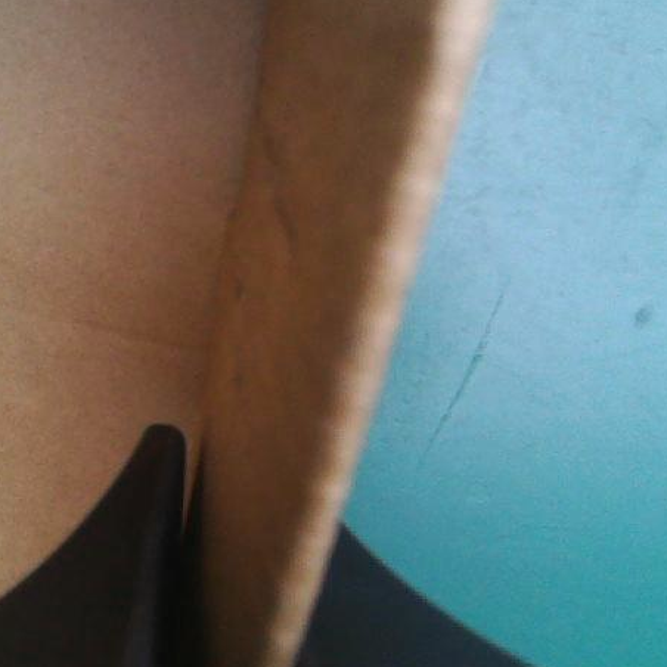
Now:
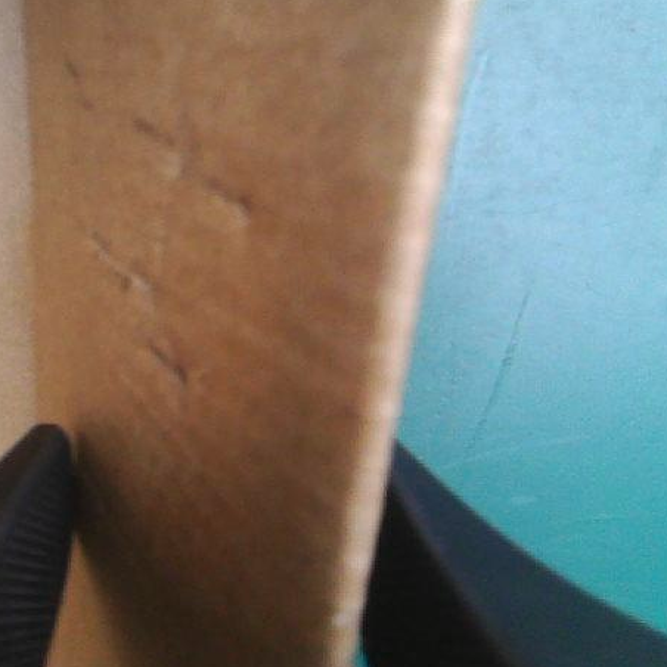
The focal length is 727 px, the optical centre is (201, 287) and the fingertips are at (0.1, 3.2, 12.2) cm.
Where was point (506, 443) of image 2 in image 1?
[468, 438]
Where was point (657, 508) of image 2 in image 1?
[605, 520]
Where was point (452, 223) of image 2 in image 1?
[439, 218]
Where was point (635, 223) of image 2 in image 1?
[610, 237]
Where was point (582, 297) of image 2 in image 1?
[554, 302]
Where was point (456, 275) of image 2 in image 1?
[438, 268]
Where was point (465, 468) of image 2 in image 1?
[427, 460]
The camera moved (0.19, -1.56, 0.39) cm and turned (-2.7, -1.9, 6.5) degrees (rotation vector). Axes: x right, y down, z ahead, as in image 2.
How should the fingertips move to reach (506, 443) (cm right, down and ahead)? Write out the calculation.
In image 1: (468, 438)
Lens distortion: small
Without the rotation = (468, 438) rotated by (2.7, 1.9, -6.5) degrees = (507, 372)
Parallax in y = 372 − 443 = -71 px
Pixels from centre = 372 − 287 = 85 px
Depth = (focal length × move down − pixels from centre × move ahead) / parallax = (727 × (-1.56) − 85 × 0.39) / (-71) = (-1134.12 − 33.15) / (-71) = -1167.27 / (-71) = 16.4 cm
Right of the camera = (x − centre x) × depth / focal length = (506 − 201) × 16.4 / 727 = 6.9 cm
Down from the camera = (y − centre y) × depth / focal length = (443 − 287) × 16.4 / 727 = 3.5 cm
From the fingertips = (right, down, depth) − fingertips = (6.9, 3.5, 16.4) − (0.1, 3.2, 12.2) = (6.8, 0.3, 4.2) cm
Between the fingers? no
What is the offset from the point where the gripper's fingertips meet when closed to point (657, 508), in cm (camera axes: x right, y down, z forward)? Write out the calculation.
In image 1: (605, 520)
Lens distortion: small
Without the rotation = (605, 520) rotated by (2.7, 1.9, -6.5) degrees = (654, 438)
Parallax in y = 438 − 508 = -70 px
Pixels from centre = 438 − 287 = 151 px
Depth = (focal length × move down − pixels from centre × move ahead) / parallax = (727 × (-1.56) − 151 × 0.39) / (-70) = (-1134.12 − 58.89) / (-70) = -1193.01 / (-70) = 17.0 cm
Right of the camera ≈ 10.5 cm
Down from the camera ≈ 5.1 cm
From the fingertips = (right, down, depth) − fingertips = (10.5, 5.1, 17.0) − (0.1, 3.2, 12.2) = (10.4, 1.9, 4.8) cm
Between the fingers? no
